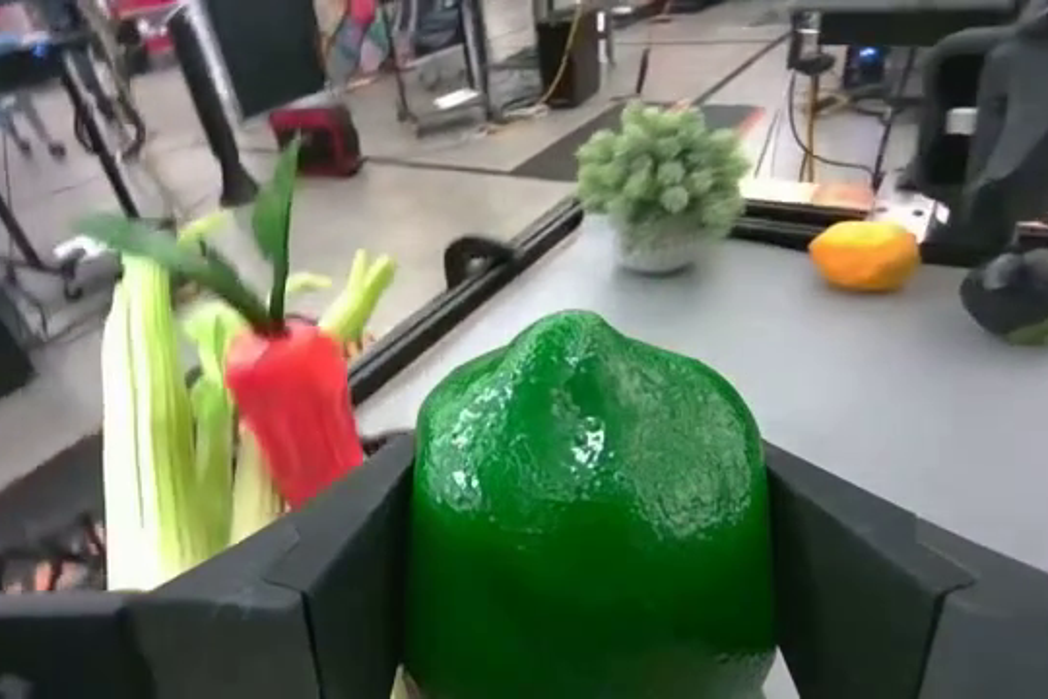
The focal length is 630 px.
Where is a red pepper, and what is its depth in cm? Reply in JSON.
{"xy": [288, 385], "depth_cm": 21.5}
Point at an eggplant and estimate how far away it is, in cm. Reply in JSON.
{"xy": [1015, 292], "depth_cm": 41.6}
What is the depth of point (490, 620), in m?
0.075
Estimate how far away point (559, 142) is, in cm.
351.0
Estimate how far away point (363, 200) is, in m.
3.180
